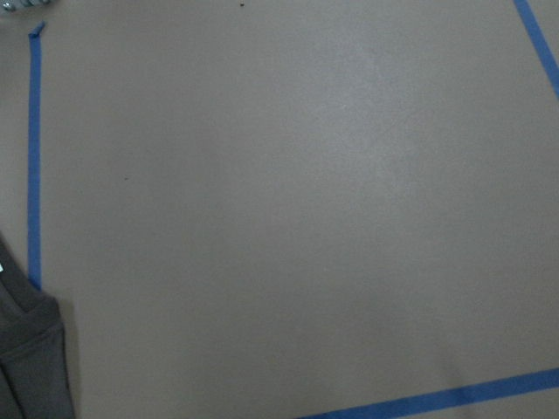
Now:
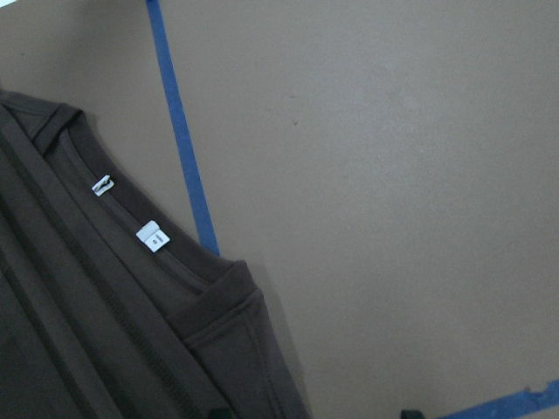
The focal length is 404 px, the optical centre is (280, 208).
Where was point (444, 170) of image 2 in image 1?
[228, 239]
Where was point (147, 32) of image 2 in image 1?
[23, 71]
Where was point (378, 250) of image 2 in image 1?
[160, 301]
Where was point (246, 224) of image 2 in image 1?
[65, 264]
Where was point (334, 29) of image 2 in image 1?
[177, 93]
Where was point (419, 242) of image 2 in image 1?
[192, 298]
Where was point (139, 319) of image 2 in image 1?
out of view
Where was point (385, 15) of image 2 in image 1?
[222, 86]
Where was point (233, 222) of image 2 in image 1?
[56, 260]
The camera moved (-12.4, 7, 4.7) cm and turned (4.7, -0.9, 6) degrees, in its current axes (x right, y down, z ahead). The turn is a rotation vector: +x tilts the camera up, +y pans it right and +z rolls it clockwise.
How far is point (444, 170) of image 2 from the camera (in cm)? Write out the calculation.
Same point in image 1: (228, 239)
Lens distortion: small
Without the rotation = (228, 239) rotated by (-4.7, 0.9, -6) degrees = (239, 277)
Shift in x = 239 − 444 = -205 px
Pixels from centre = 239 − 280 = -41 px
Depth = (focal length × move right − pixels from centre × move ahead) / shift = (404 × (-12.4) − (-41) × 4.7) / (-205) = (-5009.6 − (-192.7)) / (-205) = -4816.9 / (-205) = 23.5 cm
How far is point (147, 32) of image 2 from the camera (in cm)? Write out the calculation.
Same point in image 1: (23, 71)
Lens distortion: small
Without the rotation = (23, 71) rotated by (-4.7, 0.9, -6) degrees = (26, 134)
Shift in x = 26 − 147 = -121 px
Pixels from centre = 26 − 280 = -254 px
Depth = (focal length × move right − pixels from centre × move ahead) / shift = (404 × (-12.4) − (-254) × 4.7) / (-121) = (-5009.6 − (-1193.8)) / (-121) = -3815.8 / (-121) = 31.5 cm
